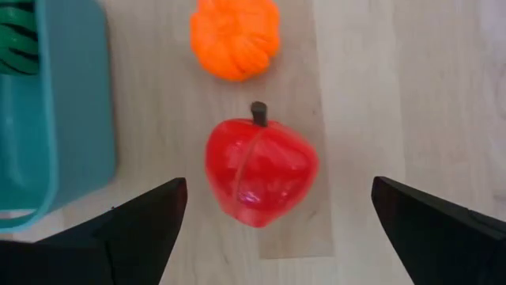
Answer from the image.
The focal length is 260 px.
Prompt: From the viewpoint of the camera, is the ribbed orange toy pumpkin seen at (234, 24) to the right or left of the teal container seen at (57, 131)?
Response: right

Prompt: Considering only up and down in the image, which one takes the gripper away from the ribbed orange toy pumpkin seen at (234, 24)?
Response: down

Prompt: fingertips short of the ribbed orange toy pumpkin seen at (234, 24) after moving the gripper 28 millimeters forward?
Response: Yes

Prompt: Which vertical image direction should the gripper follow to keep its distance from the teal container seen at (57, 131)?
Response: down

